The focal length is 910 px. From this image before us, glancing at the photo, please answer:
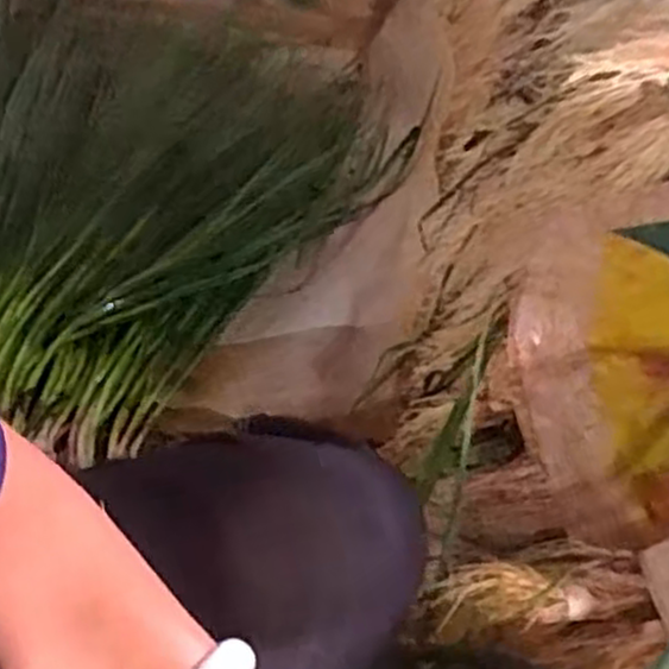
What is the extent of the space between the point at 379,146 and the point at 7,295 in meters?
0.452

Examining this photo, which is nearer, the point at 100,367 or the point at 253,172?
the point at 100,367

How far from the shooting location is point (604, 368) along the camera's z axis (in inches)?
22.71

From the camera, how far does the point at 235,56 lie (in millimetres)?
1135

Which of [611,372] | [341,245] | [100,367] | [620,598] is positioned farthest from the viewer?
[341,245]

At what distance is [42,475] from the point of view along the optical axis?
14.53 inches

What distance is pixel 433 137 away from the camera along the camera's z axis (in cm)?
95.1

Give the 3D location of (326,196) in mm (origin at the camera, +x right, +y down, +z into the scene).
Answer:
(-11, -151, 1028)

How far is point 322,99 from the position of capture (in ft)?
3.818

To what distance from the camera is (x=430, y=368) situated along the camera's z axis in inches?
27.84

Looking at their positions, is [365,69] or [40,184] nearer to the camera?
[40,184]

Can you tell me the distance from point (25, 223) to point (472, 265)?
461 millimetres

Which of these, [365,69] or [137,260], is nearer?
[137,260]

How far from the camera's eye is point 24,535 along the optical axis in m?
0.349

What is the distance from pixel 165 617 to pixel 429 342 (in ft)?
1.346

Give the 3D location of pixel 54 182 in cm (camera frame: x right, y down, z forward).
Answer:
(-29.6, -16.1, 95.5)

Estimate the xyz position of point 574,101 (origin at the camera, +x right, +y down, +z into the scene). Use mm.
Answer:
(158, -154, 644)

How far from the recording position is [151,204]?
3.251ft

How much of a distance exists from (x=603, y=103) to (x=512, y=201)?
0.093 meters

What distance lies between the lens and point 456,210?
0.750 metres

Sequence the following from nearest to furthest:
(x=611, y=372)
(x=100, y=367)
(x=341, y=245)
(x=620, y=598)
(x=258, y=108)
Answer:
(x=620, y=598) → (x=611, y=372) → (x=100, y=367) → (x=341, y=245) → (x=258, y=108)

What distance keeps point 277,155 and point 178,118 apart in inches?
5.13

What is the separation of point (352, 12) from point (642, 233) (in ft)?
2.616
